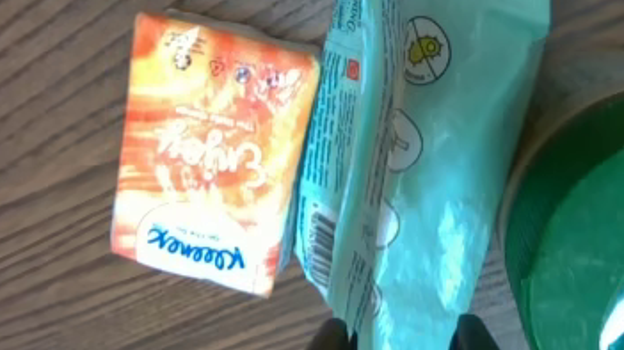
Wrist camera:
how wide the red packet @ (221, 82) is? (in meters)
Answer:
about 0.050m
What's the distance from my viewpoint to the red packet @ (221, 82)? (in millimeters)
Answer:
about 156mm
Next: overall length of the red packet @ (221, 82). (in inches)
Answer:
about 3.0in
